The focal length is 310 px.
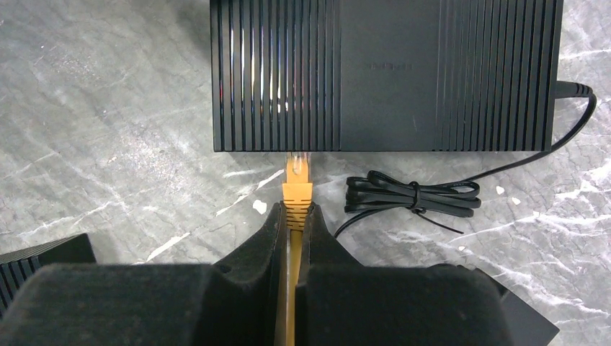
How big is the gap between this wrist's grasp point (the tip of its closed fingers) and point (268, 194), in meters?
0.02

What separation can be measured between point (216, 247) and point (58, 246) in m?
0.07

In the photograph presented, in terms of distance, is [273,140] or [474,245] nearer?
[273,140]

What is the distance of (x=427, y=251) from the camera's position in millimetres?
160

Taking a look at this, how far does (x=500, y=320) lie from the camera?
0.03m

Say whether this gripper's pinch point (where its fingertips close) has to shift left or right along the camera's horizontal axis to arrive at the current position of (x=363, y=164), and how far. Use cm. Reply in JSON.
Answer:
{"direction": "right", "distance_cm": 3.1}

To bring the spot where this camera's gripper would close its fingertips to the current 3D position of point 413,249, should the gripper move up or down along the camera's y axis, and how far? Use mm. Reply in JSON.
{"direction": "down", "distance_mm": 21}

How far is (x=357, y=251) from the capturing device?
0.16 meters

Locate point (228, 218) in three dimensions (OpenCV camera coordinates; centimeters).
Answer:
(-4.0, 2.3, 15.3)

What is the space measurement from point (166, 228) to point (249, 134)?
68 mm

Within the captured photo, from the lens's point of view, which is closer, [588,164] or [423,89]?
[423,89]

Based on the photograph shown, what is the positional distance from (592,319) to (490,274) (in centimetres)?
6.5

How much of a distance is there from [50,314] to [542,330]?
18.0 cm

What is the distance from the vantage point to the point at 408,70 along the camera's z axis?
123mm

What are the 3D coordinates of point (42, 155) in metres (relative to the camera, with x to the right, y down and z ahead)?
(-0.127, -0.008, 0.146)

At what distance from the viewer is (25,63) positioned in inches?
5.56

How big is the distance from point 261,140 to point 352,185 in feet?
0.15

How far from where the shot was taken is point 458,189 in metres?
0.15

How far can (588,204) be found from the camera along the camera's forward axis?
0.531ft

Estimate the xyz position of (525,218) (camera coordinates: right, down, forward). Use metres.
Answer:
(0.111, 0.024, 0.161)

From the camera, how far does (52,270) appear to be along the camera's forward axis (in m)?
0.03

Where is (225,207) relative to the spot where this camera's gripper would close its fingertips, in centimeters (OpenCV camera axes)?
(-3.6, -0.1, 0.3)

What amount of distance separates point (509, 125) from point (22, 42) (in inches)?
8.51

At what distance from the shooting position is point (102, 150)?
0.15 meters

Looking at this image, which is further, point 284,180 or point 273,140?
point 284,180
